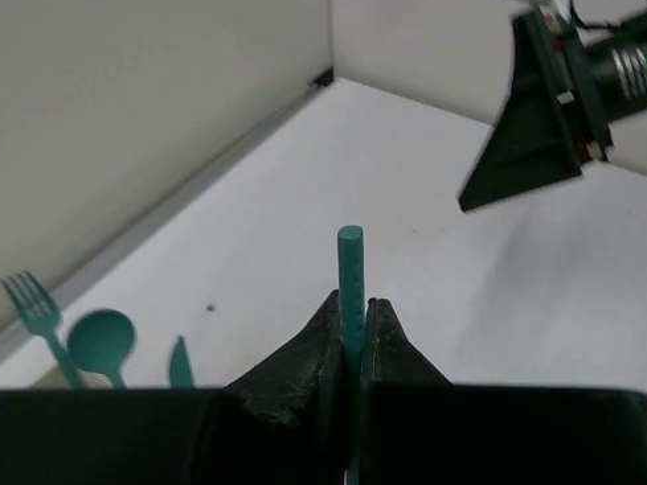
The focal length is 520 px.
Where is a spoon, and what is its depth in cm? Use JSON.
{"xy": [99, 341], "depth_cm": 33.3}
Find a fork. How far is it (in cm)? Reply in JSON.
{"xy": [35, 305], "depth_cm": 35.1}
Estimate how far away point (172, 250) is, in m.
0.672
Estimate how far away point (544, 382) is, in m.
0.561
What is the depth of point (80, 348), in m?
0.327
